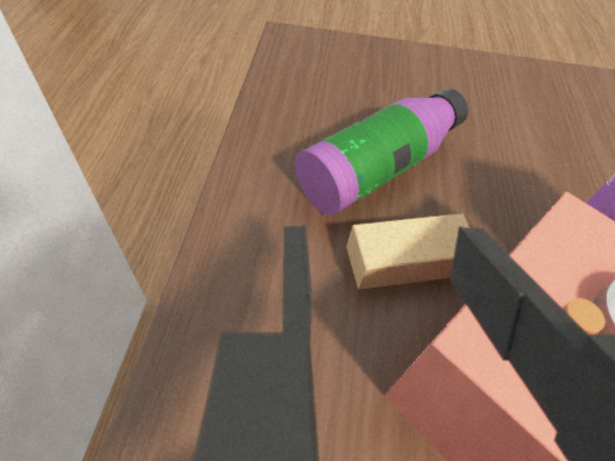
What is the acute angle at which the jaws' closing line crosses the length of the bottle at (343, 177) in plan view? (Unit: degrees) ~37°.
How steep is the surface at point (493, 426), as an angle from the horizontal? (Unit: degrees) ~90°.
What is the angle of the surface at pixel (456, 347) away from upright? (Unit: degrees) ~90°.
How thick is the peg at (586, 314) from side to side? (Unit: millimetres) ~12 mm.
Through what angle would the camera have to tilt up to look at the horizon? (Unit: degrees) ~56°.
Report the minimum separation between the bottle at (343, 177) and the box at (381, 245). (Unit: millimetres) ~16 mm.
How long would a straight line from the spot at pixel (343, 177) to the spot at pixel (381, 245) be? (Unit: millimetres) ~46 mm.
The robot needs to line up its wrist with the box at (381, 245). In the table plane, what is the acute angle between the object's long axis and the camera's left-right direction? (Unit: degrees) ~11°.
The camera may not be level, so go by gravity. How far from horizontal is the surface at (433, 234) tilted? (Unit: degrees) ~0°.
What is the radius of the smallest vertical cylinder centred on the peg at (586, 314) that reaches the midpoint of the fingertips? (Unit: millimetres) ~77 mm.
